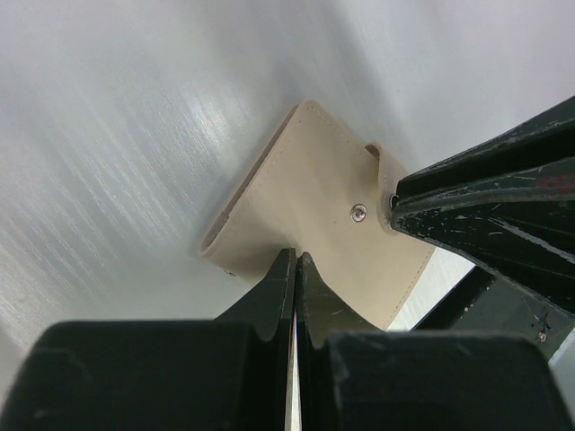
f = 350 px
Check if the point at 52,217 is closer to camera than the point at 327,251. Answer in JSON. -> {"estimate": true}
Depth to the point at 262,331, please. Give it in millimetres. Answer in JSON. -> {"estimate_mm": 70}
Is the point at 453,105 nearer than 80 mm to the camera or not? Answer in JSON. -> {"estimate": false}
Distance between the point at 262,331 and the point at 327,251 please
Give it in millimetres. Answer in JSON. -> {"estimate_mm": 93}
Give me the direct distance from the point at 52,217 to the point at 453,105. Give it in millimetres. Answer in JSON. -> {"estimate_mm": 203}
